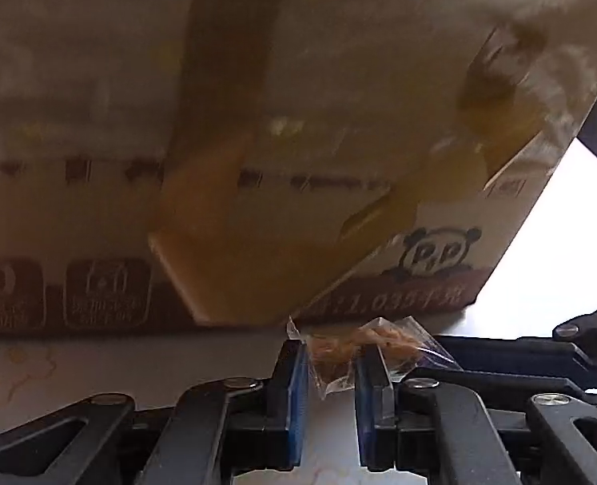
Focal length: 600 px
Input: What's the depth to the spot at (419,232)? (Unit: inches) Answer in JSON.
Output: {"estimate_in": 10.8}
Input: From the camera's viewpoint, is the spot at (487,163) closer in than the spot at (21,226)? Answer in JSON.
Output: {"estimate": false}
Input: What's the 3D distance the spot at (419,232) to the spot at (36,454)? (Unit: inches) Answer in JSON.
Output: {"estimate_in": 8.6}
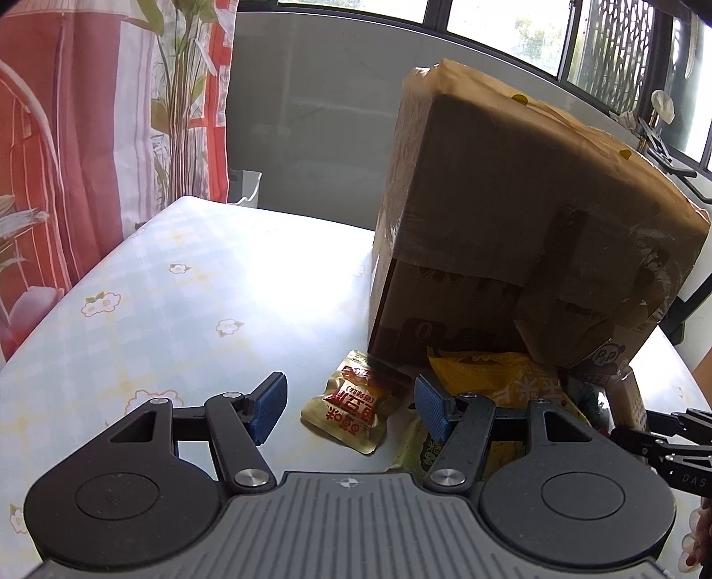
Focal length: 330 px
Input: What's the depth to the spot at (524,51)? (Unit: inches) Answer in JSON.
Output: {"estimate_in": 45.1}
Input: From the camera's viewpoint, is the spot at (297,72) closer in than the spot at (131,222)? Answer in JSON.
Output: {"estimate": false}
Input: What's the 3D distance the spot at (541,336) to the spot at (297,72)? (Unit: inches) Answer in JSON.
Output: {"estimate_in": 53.4}
